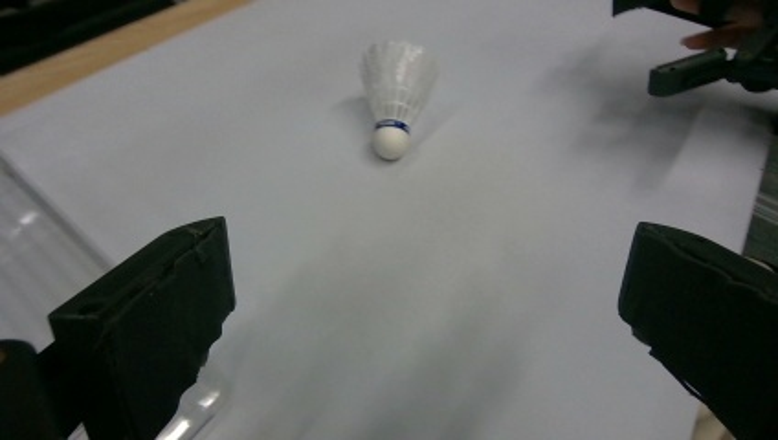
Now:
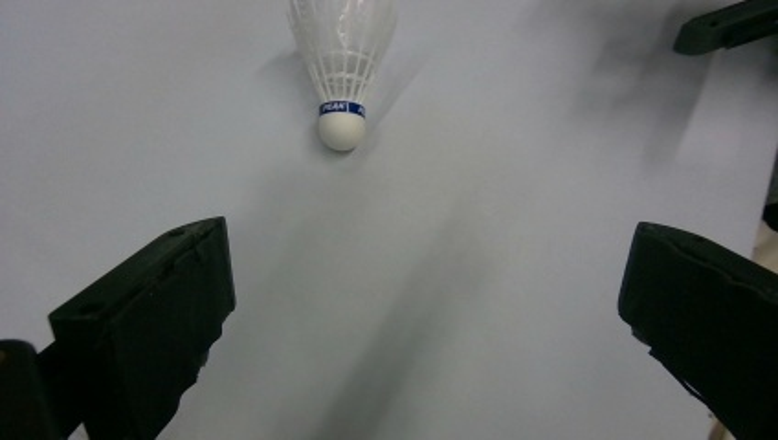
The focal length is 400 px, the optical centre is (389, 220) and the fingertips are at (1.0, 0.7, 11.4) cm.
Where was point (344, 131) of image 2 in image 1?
[392, 141]
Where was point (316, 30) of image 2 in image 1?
[380, 72]
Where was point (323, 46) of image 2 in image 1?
[383, 83]
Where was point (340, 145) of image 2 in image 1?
[388, 153]
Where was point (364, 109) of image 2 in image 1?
[409, 129]
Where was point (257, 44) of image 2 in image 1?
[333, 90]
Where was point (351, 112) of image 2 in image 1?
[399, 128]
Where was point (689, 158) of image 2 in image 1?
[675, 188]
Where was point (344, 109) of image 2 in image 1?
[394, 124]
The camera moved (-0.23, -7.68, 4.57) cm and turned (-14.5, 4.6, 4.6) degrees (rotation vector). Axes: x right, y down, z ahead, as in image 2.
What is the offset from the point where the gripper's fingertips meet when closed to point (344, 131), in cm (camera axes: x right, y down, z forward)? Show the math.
In image 1: (392, 141)
Lens distortion: small
Corrected for the turn = (392, 141) rotated by (14.5, -4.6, -4.6) degrees = (347, 29)
Shift in y = 29 - 131 = -102 px
Pixels from centre = 29 - 220 = -191 px
Depth = (focal length * move down - pixels from centre * move ahead) / shift = (400 * (-7.68) - (-191) * 4.57) / (-102) = (-3072 - (-872.87)) / (-102) = -2199.13 / (-102) = 21.6 cm
Right of the camera = (x - centre x) * depth / focal length = (344 - 389) * 21.6 / 400 = -2.4 cm
Down from the camera = (y - centre y) * depth / focal length = (131 - 220) * 21.6 / 400 = -4.8 cm
Offset = (right, down, depth) - fingertips = (-2.4, -4.8, 21.6) - (1.0, 0.7, 11.4) = (-3.4, -5.5, 10.2) cm
If I closed now, would that point be between the fingertips? no
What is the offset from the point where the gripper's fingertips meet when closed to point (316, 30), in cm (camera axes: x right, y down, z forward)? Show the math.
In image 1: (380, 72)
Lens distortion: small
Corrected for the turn = (380, 72) rotated by (14.5, -4.6, -4.6) degrees = (326, -57)
Shift in y = -57 - 30 = -87 px
Pixels from centre = -57 - 220 = -277 px
Depth = (focal length * move down - pixels from centre * move ahead) / shift = (400 * (-7.68) - (-277) * 4.57) / (-87) = (-3072 - (-1265.89)) / (-87) = -1806.11 / (-87) = 20.8 cm
Right of the camera = (x - centre x) * depth / focal length = (316 - 389) * 20.8 / 400 = -3.8 cm
Down from the camera = (y - centre y) * depth / focal length = (30 - 220) * 20.8 / 400 = -9.9 cm
Offset = (right, down, depth) - fingertips = (-3.8, -9.9, 20.8) - (1.0, 0.7, 11.4) = (-4.8, -10.6, 9.4) cm
If I closed now, would that point be between the fingertips? no
